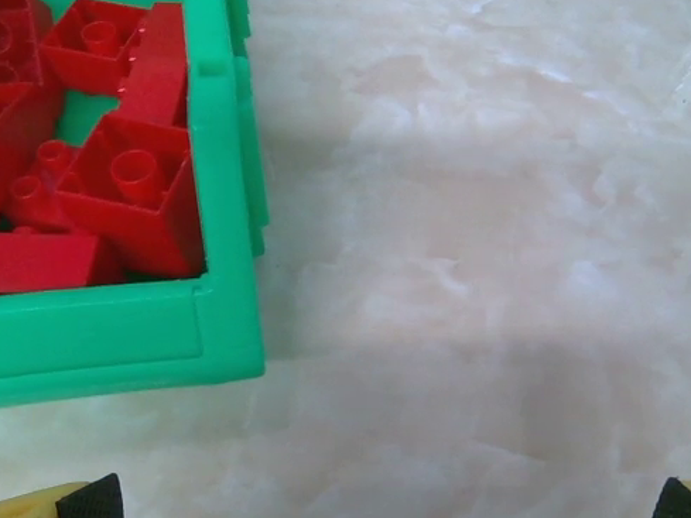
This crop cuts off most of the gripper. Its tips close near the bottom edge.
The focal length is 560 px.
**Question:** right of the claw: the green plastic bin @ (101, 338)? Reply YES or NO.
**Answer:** NO.

